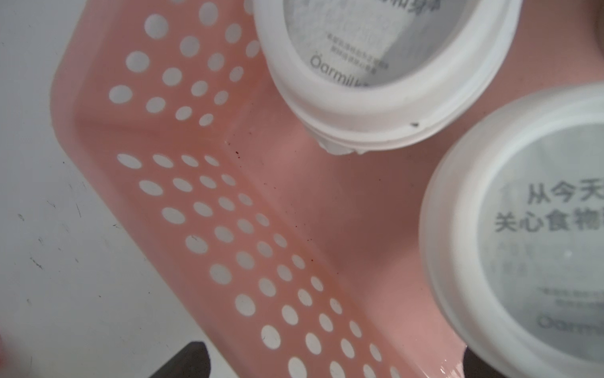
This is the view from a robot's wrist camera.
**Question:** In this picture, how far from the camera is pixel (279, 17)?
1: 7.2 cm
2: 3.3 cm
3: 1.5 cm
4: 15.6 cm
**Answer:** 1

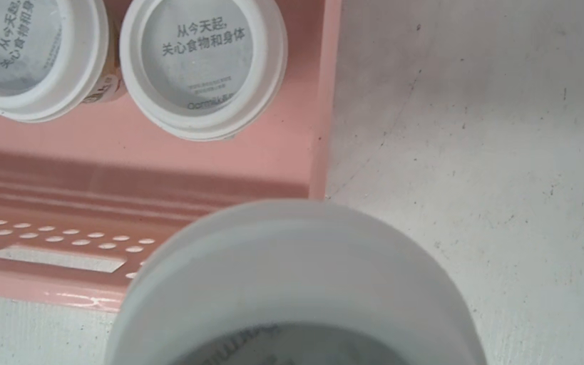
**Question:** In this picture, how far from the camera is pixel (504, 40)?
1: 12.0 cm
2: 26.3 cm
3: 8.1 cm
4: 17.8 cm
**Answer:** 2

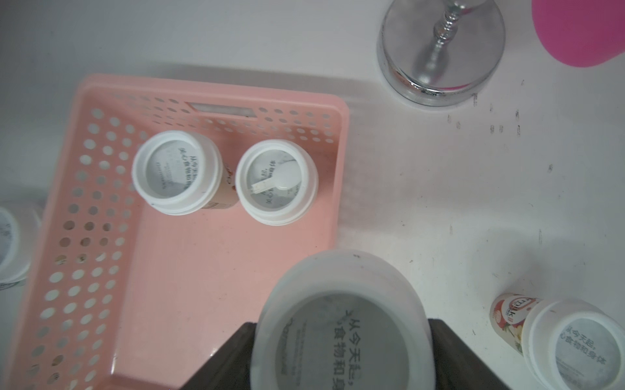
**Question:** In this picture, how far from the camera is pixel (379, 31)?
1: 17.8 cm
2: 77.0 cm
3: 47.2 cm
4: 29.0 cm
**Answer:** 4

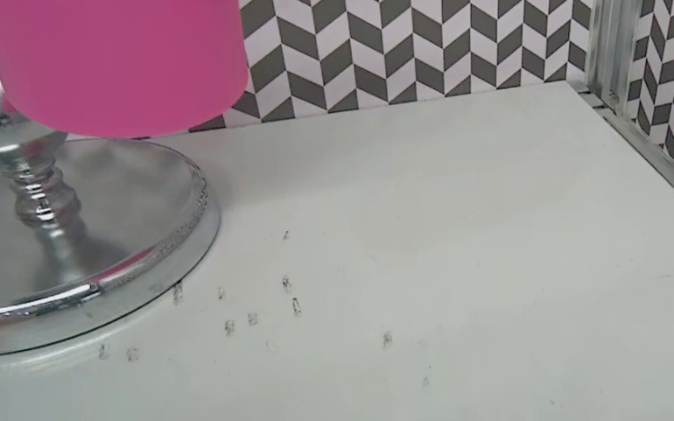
**Question:** In this picture, how far from the camera is pixel (142, 55)?
1: 48.3 cm
2: 12.7 cm
3: 94.3 cm
4: 24.7 cm
**Answer:** 4

